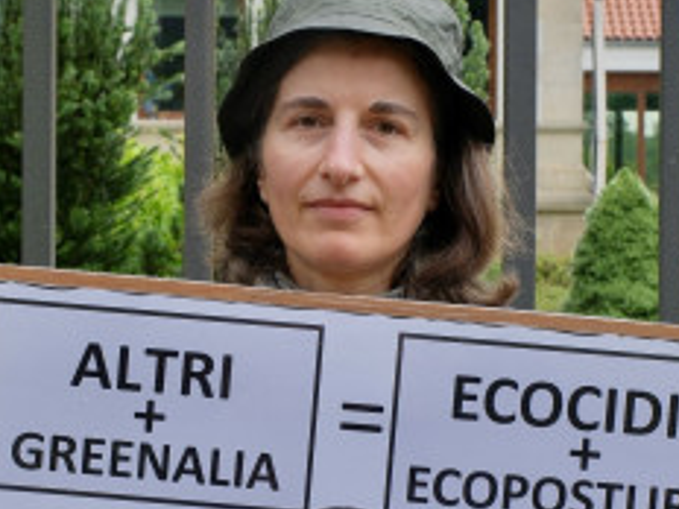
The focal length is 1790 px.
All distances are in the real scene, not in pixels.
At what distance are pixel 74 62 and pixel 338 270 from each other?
12.4 m

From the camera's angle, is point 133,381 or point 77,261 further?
point 77,261

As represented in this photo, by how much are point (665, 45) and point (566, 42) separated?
23.5 m

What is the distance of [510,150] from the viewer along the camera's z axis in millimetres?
2698

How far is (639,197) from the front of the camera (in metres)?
13.4

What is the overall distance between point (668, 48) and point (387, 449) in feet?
3.85

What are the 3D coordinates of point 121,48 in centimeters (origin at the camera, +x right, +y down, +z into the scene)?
(-179, -169, 1486)

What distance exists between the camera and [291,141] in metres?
2.24

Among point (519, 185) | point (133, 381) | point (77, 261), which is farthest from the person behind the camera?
point (77, 261)

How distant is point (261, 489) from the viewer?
1.89 metres

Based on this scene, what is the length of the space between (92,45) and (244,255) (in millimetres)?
12461

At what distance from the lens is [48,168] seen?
2.85 m

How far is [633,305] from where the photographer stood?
12.7 meters

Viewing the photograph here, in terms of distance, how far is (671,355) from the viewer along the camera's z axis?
191cm

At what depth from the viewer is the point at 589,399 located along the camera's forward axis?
6.25 feet

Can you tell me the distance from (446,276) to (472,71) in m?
16.4

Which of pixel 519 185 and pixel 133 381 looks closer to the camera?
pixel 133 381

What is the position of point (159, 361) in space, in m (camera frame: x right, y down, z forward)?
(-0.19, 0.11, 1.92)

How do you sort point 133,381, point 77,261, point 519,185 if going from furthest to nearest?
point 77,261 > point 519,185 > point 133,381

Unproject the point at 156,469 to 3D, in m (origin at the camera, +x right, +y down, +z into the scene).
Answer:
(-0.20, 0.23, 1.90)

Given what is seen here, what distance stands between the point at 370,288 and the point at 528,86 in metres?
0.68

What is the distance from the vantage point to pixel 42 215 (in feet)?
9.17
